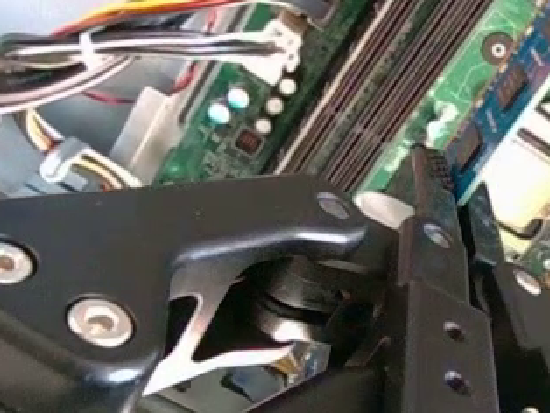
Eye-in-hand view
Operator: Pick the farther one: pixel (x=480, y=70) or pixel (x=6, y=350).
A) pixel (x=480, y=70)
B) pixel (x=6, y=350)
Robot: A
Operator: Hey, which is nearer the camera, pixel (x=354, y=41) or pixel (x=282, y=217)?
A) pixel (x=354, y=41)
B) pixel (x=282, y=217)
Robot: B
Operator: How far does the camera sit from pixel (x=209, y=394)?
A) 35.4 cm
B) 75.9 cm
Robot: A
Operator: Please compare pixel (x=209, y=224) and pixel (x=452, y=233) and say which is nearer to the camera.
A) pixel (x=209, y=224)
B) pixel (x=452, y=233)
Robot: A
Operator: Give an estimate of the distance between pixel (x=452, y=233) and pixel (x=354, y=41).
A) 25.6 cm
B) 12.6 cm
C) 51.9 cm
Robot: B
